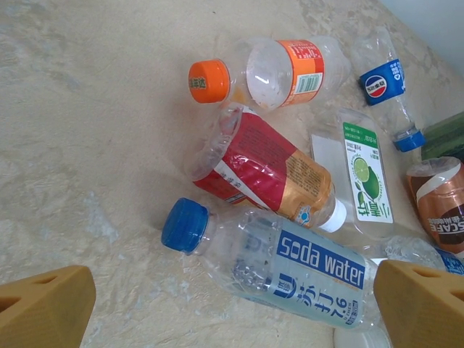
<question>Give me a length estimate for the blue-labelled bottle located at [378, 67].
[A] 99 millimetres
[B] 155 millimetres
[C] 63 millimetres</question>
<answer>B</answer>
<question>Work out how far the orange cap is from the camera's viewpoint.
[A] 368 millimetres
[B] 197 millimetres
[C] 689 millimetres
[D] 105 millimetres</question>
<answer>B</answer>
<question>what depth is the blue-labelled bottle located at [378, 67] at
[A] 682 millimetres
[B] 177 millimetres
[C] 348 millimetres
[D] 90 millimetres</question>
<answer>C</answer>
